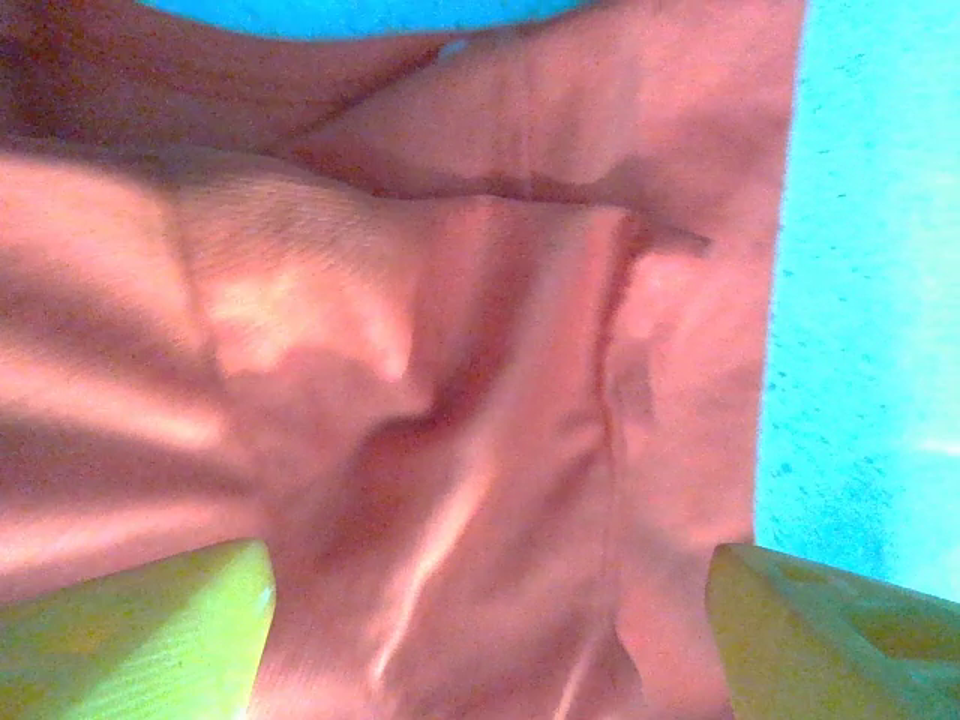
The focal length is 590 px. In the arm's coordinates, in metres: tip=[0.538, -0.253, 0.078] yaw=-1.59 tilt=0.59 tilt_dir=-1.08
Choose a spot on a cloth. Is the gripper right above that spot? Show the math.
Cloth: pixel (401, 314)
Going straight down, the gripper lands at: (382, 472)
Gap right in the image ≈ 0.004 m
Gap up in the image ≈ 0.037 m
Image right, in the arm's axes = (cos(yaw), sin(yaw)) = (cos(-1.59), sin(-1.59)) = (-0.019, -1.000)
Image up, in the arm's axes = (-sin(yaw), cos(yaw)) = (1.000, -0.019)
Move = gap right · image right + gap up · image up = 0.004 · (-0.019, -1.000) + 0.037 · (1.000, -0.019) = (0.037, -0.005) m
Goal = tip + move = (0.538, -0.253) + (0.037, -0.005) = (0.575, -0.258) m
Distance to move = √(0.037² + (-0.005)²) = 0.037 m
Lined up (within 0.02 m)? 0.037 ≥ 0.02, so no
